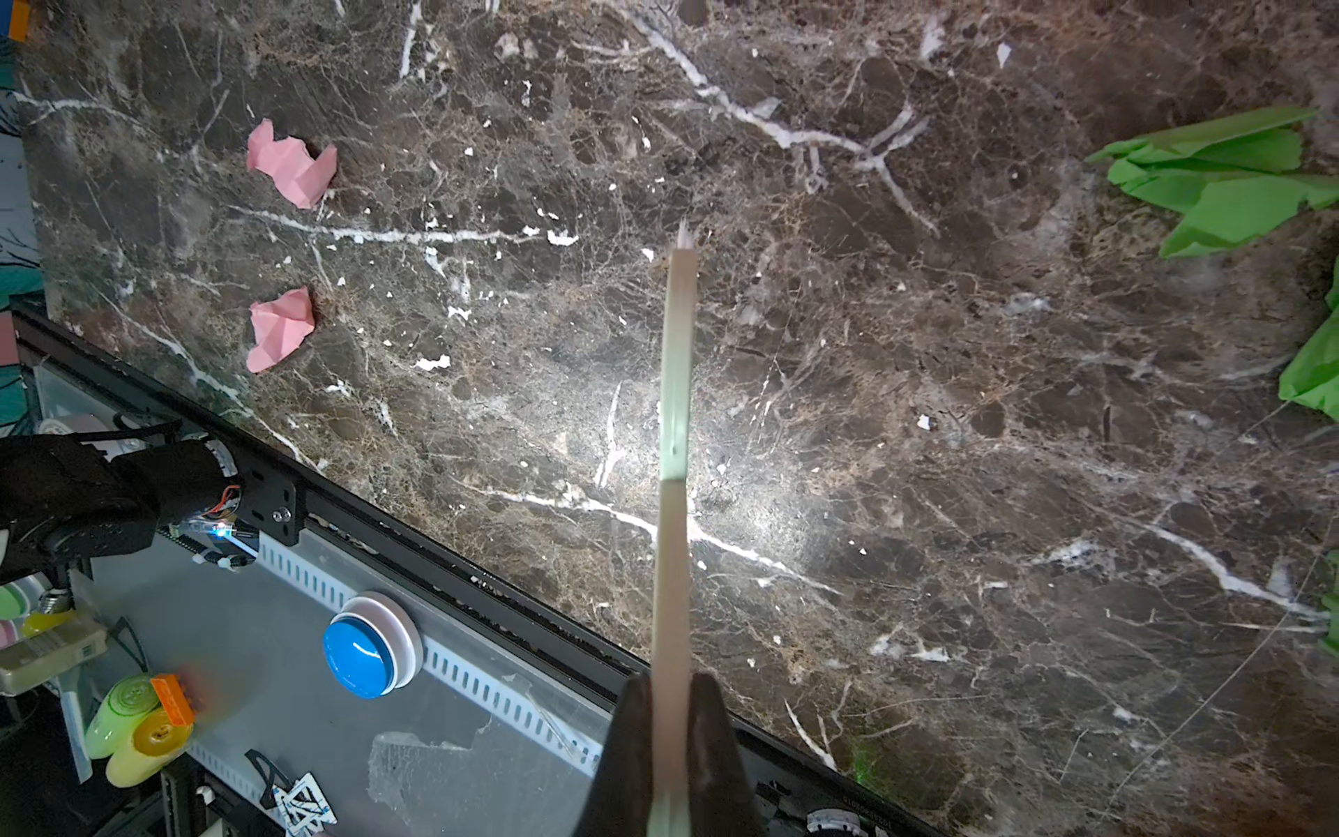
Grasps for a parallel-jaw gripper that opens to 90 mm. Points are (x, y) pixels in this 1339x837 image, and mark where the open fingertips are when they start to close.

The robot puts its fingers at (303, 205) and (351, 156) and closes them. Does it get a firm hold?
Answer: No

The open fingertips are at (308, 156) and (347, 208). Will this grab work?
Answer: Yes

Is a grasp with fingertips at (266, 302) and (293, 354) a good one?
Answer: Yes

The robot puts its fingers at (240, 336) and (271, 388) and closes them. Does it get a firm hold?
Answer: No

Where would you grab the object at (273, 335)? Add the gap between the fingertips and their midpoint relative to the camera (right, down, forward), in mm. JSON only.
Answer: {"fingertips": [[261, 299], [294, 361]], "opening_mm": 51, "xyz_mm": [-309, -78, 376]}

